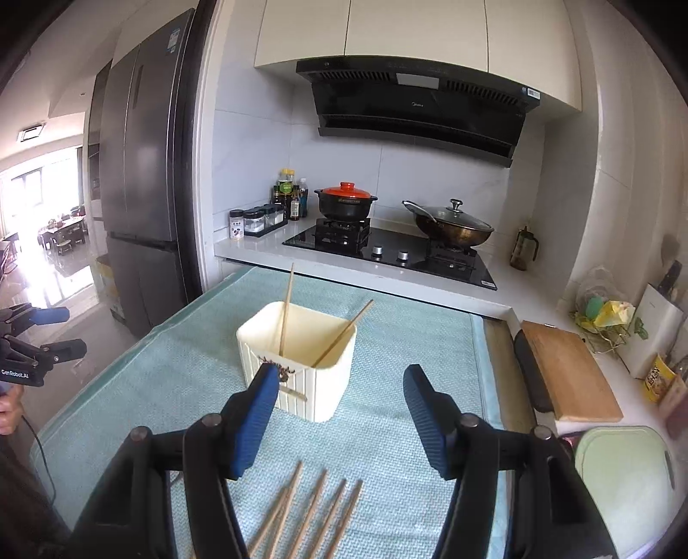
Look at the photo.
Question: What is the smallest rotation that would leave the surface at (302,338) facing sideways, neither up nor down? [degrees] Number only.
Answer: 14

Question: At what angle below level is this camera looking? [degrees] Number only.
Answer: 26

